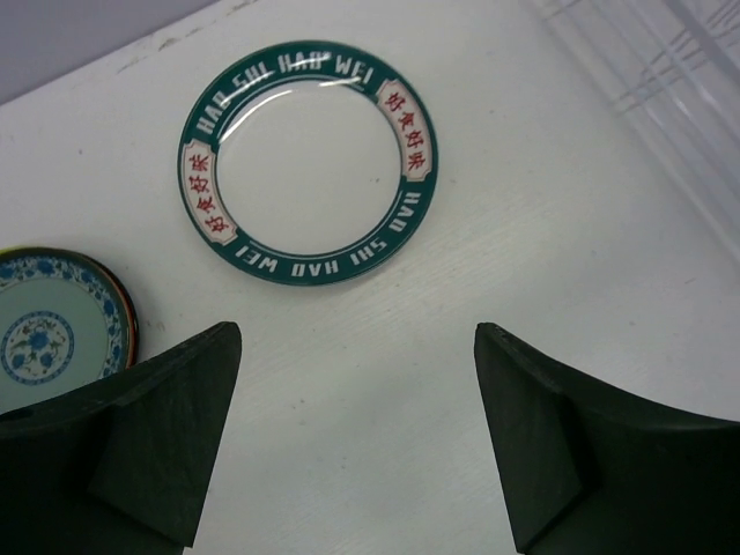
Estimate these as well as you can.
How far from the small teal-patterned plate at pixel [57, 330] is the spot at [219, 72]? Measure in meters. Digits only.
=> 0.247
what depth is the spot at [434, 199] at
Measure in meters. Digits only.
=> 0.374
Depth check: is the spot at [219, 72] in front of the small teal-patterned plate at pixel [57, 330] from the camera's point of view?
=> nope
